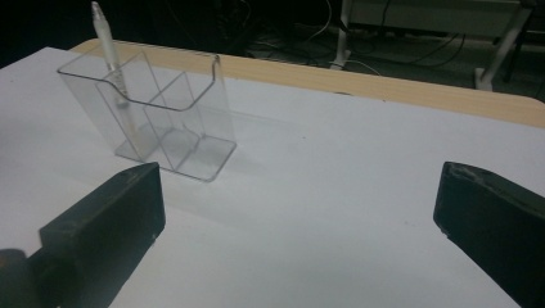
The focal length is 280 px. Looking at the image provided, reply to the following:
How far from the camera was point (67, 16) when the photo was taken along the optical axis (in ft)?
3.459

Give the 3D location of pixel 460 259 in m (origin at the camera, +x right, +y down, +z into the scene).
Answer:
(0.138, 0.077, 0.201)

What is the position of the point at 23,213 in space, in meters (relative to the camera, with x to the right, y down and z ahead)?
(-0.227, 0.054, 0.254)

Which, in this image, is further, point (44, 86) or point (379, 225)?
point (44, 86)

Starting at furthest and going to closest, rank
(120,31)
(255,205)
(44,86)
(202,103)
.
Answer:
1. (120,31)
2. (44,86)
3. (255,205)
4. (202,103)

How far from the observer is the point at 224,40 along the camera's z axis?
64.86 inches

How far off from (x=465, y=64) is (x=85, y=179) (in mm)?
1909

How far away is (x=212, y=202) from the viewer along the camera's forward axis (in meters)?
0.251

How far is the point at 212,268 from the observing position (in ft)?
0.683

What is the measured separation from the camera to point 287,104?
344 mm

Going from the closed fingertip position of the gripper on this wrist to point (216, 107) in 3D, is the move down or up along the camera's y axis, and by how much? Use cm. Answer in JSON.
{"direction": "up", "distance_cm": 4.9}

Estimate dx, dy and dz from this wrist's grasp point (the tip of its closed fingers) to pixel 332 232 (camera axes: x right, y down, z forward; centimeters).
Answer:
(4.0, 5.5, 11.0)

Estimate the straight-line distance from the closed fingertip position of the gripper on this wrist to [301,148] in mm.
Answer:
180

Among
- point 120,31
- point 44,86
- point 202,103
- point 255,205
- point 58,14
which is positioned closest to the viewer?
point 202,103

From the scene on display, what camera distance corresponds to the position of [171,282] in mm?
202

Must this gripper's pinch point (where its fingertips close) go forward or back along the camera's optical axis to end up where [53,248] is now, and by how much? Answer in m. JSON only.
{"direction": "back", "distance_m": 0.059}

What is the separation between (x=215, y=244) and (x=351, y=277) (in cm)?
10.6

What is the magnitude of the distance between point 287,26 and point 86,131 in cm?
146.0

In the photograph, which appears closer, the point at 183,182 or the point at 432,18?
the point at 183,182

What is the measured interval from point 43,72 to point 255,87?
362mm

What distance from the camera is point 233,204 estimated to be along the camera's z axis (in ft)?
0.810

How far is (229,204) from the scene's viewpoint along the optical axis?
247 mm

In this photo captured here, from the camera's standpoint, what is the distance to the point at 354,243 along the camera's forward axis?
0.216 m

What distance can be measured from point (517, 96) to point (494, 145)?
147 mm

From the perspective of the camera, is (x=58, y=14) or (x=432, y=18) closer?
(x=58, y=14)

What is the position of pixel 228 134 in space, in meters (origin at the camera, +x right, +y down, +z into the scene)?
(-0.044, -0.021, 0.284)

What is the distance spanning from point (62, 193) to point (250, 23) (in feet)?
6.042
